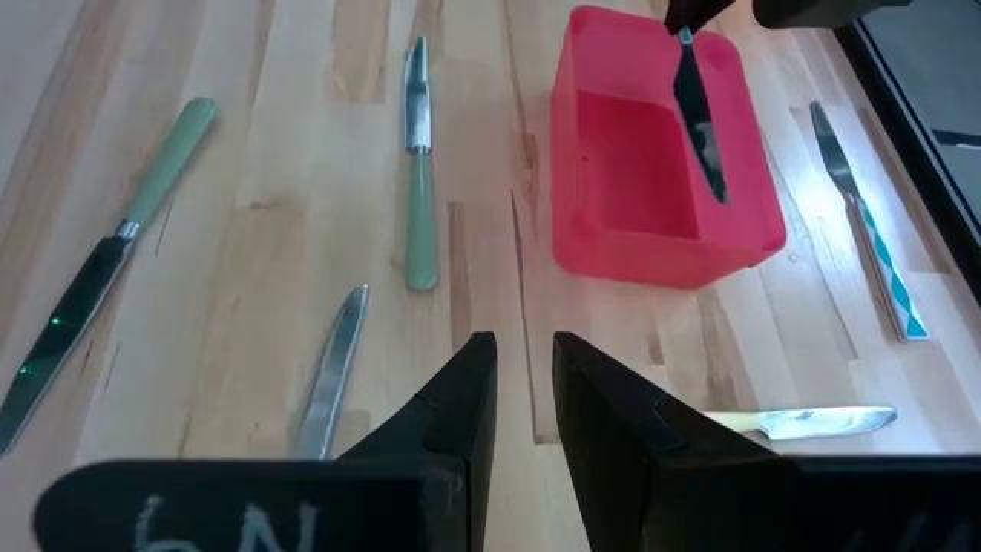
Relative to the camera, the knife at (911, 330) sits at a depth of 34 cm.
From the hand's current position, the knife at (911, 330) is to the right.
